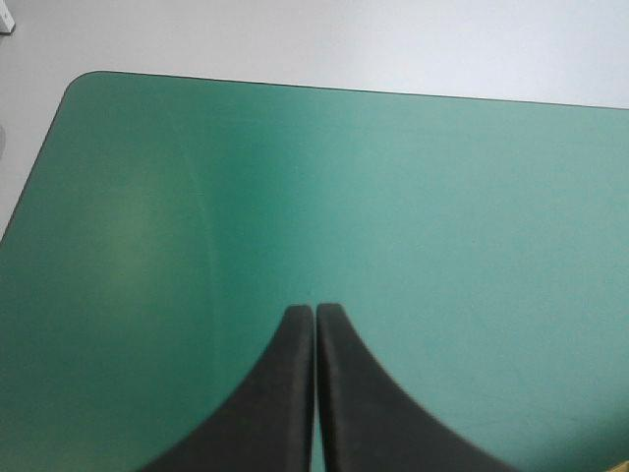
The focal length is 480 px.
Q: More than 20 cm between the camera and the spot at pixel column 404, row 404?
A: No
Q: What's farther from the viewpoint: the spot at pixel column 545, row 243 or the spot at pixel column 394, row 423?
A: spot at pixel column 545, row 243
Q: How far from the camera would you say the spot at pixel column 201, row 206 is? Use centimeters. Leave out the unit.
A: 39.0
